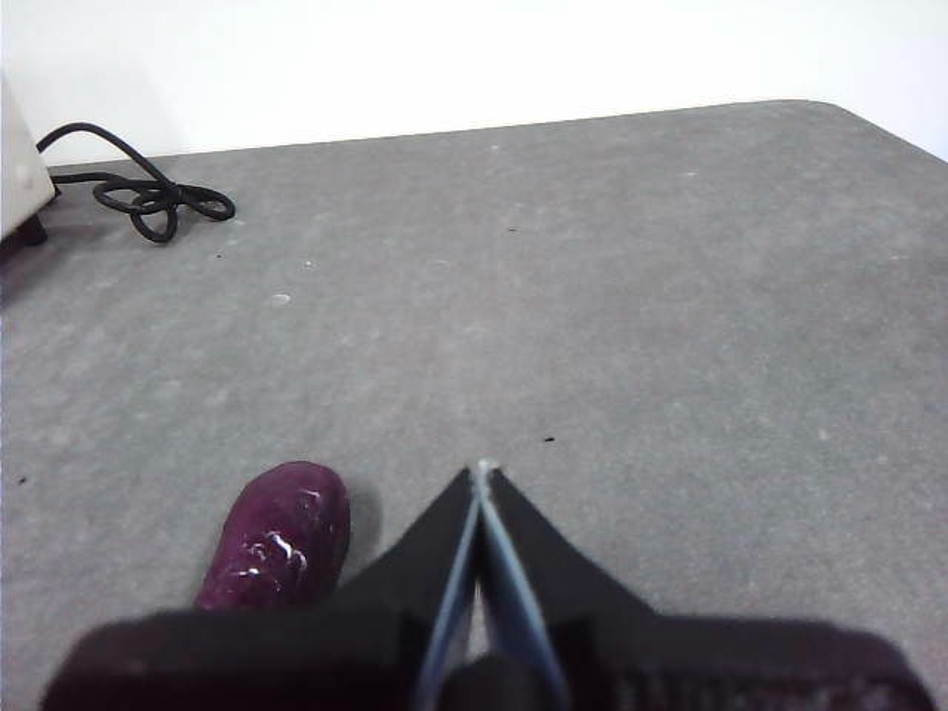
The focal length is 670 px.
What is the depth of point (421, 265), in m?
0.474
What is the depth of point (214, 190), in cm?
63.5
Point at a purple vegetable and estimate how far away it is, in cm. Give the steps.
Pixel: (285, 539)
Edge pixels: (226, 523), (340, 566)
Size in the image = sqrt((340 - 226)^2 + (566 - 523)^2) = 122 px
Real size ≈ 4.2 cm
Distance = focal length * real size / size in the image = 670 * 4.2 / 122 = 23.1 cm
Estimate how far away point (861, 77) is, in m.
0.755
